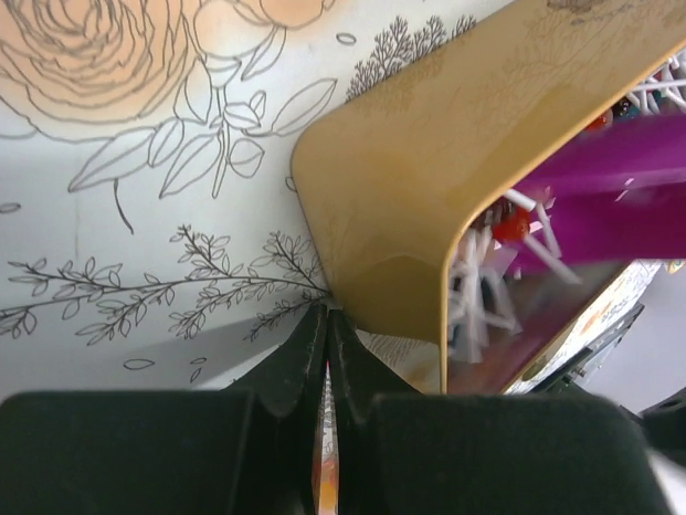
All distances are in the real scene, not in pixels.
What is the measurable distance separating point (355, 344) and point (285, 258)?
35mm

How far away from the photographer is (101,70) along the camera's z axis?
73 mm

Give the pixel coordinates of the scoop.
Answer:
[648,184]

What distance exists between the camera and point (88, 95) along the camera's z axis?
7.4 centimetres

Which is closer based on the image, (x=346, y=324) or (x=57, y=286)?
(x=57, y=286)

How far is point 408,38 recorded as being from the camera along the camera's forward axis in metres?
0.11

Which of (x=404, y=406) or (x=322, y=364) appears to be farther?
(x=322, y=364)

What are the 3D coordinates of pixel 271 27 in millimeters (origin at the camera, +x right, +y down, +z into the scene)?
(-15, -48, 89)

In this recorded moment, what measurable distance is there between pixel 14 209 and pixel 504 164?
0.09 m

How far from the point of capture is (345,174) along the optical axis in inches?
3.75

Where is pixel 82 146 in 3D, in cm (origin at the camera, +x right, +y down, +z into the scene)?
(-4.8, -2.0, 7.7)

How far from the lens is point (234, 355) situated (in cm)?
13.4

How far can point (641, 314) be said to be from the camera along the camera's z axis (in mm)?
721

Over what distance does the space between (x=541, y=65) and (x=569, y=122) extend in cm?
2.5

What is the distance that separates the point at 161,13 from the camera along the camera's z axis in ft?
0.25

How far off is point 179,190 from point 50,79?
0.03 m

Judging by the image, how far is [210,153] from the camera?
0.311 feet
